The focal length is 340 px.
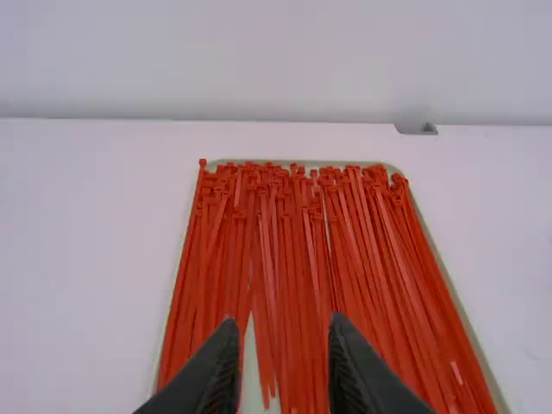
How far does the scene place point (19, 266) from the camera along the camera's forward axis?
31.9 centimetres

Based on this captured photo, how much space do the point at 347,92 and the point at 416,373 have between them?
415mm

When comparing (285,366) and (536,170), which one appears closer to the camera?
(285,366)

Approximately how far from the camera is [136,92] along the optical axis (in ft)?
1.69

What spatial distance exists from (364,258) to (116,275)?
0.797 ft

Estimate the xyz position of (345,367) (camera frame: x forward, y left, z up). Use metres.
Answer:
(0.081, -0.015, -0.038)

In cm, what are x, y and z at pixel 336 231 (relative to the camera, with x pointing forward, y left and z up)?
(36.7, -5.8, -2.3)

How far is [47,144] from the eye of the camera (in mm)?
461

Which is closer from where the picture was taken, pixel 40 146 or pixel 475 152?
pixel 40 146

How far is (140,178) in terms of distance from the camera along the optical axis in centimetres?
41.9

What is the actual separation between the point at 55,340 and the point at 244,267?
6.54 inches

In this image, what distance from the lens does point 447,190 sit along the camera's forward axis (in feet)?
1.43

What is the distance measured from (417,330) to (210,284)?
0.19 meters

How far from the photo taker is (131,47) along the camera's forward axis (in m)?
0.47

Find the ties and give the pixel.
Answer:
(293, 259)

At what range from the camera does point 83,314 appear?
0.29 metres

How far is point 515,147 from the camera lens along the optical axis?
51.9cm

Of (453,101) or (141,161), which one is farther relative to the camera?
(453,101)
